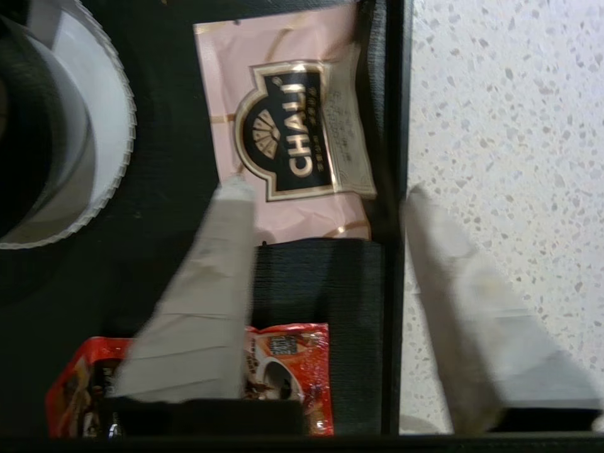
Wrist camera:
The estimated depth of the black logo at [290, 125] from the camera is 160 millimetres.
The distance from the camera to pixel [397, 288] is 174 millimetres.
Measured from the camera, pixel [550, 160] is 172 millimetres away.
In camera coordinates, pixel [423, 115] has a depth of 168 millimetres.
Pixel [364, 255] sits 176 millimetres from the camera.
